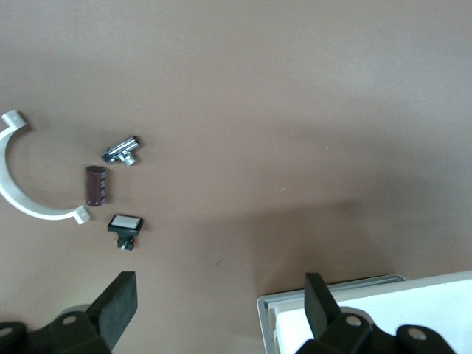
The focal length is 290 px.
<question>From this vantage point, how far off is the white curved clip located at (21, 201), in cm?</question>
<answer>approx. 46.4 centimeters</answer>
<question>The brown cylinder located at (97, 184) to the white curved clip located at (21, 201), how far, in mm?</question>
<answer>approx. 139 millimeters</answer>
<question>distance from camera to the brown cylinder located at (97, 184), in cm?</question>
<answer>approx. 44.7 centimeters</answer>
